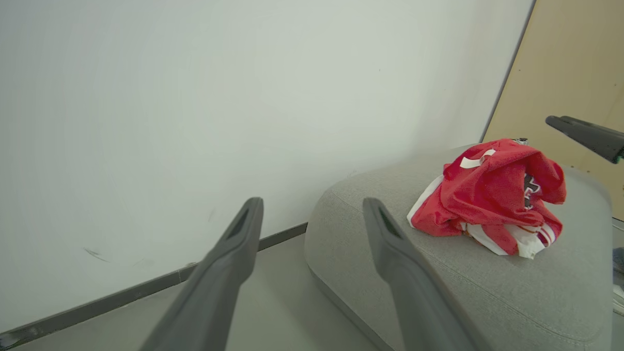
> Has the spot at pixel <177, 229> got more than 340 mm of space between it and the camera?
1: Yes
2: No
1
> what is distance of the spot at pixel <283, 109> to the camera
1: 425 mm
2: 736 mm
2
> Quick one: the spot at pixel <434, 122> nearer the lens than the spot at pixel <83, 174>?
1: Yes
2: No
2
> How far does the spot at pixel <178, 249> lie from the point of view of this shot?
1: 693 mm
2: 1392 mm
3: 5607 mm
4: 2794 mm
1
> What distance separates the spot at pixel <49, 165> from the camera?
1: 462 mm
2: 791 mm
1
